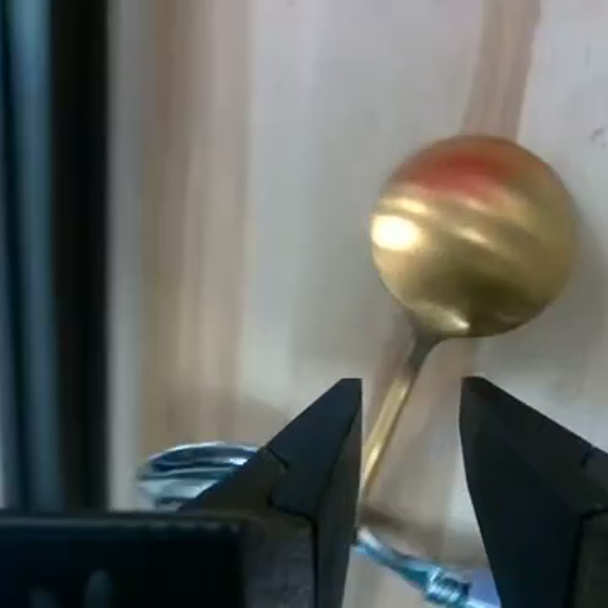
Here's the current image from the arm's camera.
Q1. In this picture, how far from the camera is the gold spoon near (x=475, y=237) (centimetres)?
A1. 10.0 cm

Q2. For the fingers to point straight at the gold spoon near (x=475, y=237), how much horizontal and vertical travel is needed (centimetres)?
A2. 0.9 cm to the right, 3.4 cm up

